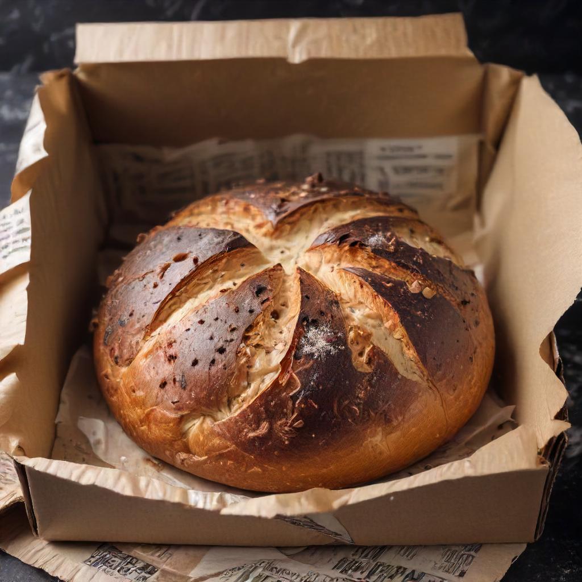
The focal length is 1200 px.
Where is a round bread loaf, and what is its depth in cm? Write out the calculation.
Pixel: (292, 337)
Edges: (94, 343), (493, 335)
Apparent size = sqrt((493 - 94)**2 + (343 - 335)**2) = 399 px
Real size ~ 24.0 cm
Distance = focal length * real size / apparent size = 1200 * 24.0 / 399 = 72.2 cm
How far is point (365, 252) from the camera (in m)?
0.746
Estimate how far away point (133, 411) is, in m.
0.741
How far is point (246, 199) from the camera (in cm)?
80.9
